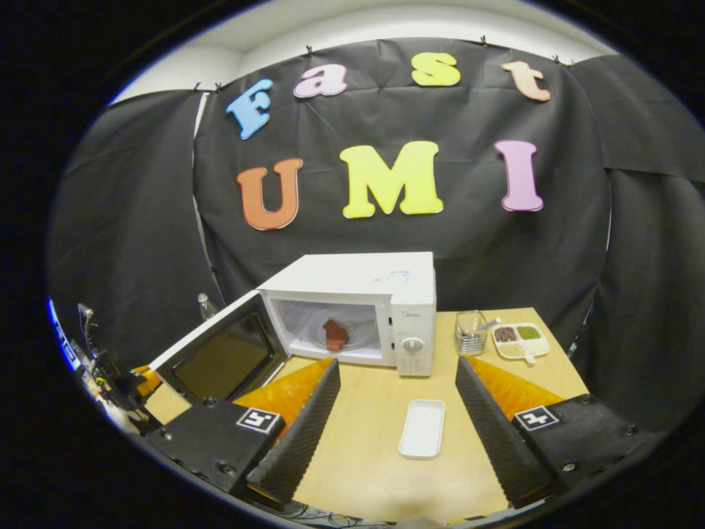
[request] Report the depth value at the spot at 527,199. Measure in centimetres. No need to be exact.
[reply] 62 cm.
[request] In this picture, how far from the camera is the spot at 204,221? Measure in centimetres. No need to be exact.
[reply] 103 cm.
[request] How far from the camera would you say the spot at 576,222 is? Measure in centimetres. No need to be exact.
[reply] 56 cm.
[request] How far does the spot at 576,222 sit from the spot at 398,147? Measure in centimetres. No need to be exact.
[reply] 75 cm.
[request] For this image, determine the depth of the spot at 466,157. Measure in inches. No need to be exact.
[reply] 26 in.
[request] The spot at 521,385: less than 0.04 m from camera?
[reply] No.
